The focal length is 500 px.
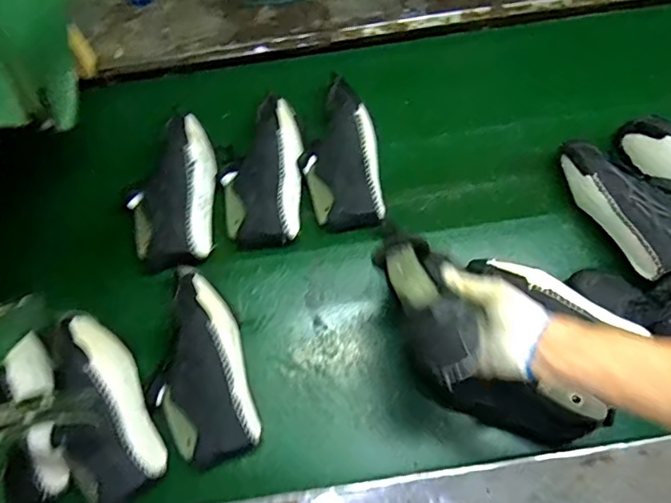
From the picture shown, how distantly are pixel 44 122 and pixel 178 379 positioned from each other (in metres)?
0.387

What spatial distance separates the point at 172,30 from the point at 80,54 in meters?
0.181

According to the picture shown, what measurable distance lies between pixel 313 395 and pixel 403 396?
140 mm

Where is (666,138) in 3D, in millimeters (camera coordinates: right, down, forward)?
(518, -177, 780)

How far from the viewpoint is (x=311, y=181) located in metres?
0.865

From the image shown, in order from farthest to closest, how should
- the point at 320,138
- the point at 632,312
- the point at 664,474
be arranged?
1. the point at 320,138
2. the point at 632,312
3. the point at 664,474

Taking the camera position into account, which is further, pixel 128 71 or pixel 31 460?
pixel 128 71

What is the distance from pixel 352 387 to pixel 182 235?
35.8cm

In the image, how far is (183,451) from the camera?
27.90 inches

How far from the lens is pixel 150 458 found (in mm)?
693

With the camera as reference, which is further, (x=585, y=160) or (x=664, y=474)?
(x=585, y=160)

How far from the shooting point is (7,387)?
0.688m

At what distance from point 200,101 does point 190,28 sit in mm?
155

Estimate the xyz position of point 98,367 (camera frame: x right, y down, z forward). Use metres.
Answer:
(-0.334, 0.164, 0.704)

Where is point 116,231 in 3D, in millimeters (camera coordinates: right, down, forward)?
(-413, -37, 939)

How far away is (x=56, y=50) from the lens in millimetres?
683

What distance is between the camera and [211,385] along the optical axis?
0.717 meters

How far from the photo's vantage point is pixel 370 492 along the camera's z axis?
675mm

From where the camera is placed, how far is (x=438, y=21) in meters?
0.945

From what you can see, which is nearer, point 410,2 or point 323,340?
point 323,340

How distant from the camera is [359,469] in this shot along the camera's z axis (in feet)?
2.419

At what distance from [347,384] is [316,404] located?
2.23 inches

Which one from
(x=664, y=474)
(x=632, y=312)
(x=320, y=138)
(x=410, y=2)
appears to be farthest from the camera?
(x=410, y=2)
